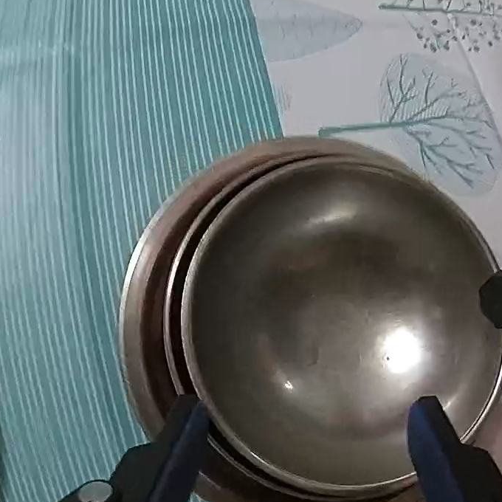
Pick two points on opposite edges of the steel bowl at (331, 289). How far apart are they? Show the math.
True size ~ 11.2 cm
Opposite edges: (314, 158), (371, 492)
Size in the image = sqrt((371 - 314)**2 + (492 - 158)**2) = 339 px
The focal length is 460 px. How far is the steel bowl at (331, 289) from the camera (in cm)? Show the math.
Depth = focal length * true size / size in the image = 460 * 11.2 / 339 = 15.2 cm
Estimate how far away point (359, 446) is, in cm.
14.6
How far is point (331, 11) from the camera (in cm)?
24.7
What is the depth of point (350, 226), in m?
0.157
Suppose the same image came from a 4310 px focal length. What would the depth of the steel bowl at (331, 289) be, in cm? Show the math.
Depth = focal length * true size / size in the image = 4310 * 11.2 / 339 = 142.4 cm
